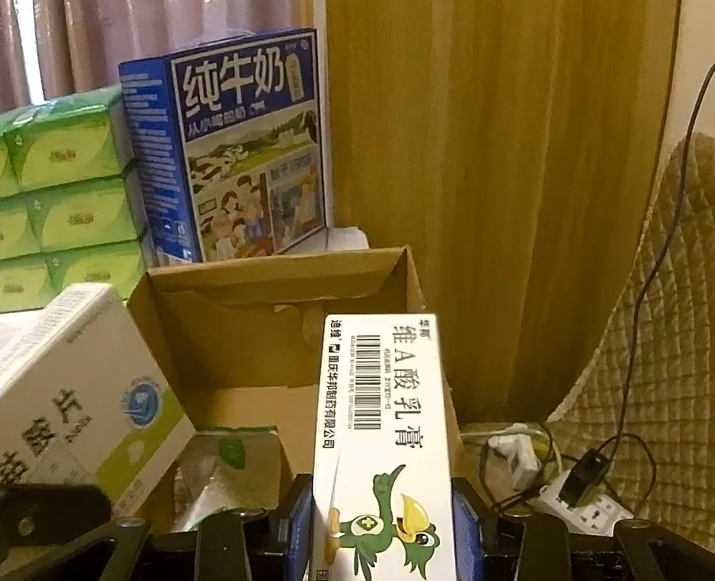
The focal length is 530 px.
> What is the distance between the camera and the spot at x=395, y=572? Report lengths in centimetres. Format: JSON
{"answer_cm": 11.0}
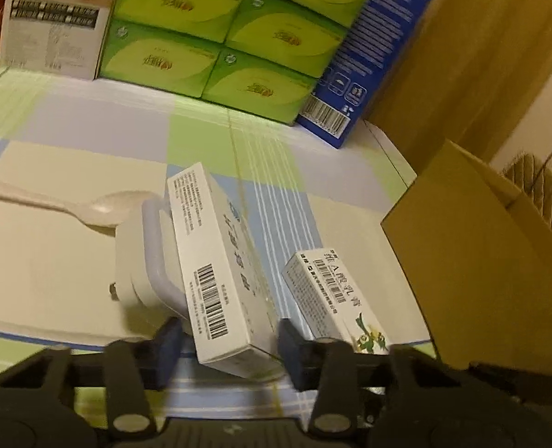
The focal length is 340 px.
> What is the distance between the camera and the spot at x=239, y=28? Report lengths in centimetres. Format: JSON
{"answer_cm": 34.2}
